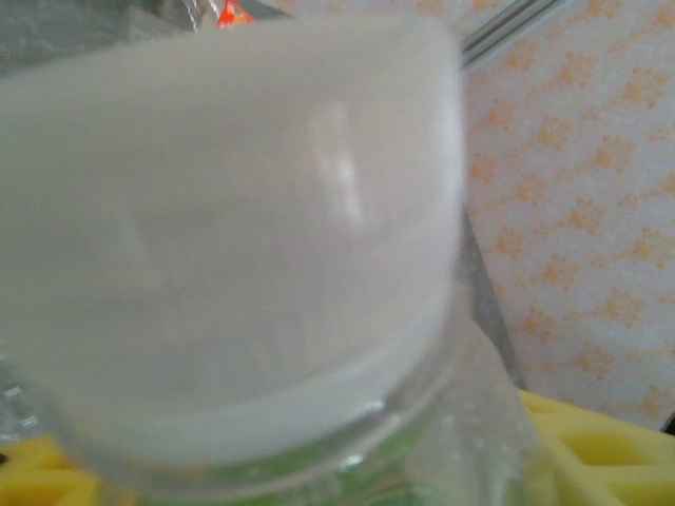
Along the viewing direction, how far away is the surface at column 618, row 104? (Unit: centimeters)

Estimated at 58.0 cm.

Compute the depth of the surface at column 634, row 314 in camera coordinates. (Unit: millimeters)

Depth: 571 mm.

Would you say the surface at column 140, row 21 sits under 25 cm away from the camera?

no

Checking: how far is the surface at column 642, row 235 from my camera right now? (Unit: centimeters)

Roughly 56.2 cm from the viewpoint.

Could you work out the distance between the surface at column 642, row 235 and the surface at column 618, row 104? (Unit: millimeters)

The distance is about 187 mm.

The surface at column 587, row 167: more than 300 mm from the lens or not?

yes

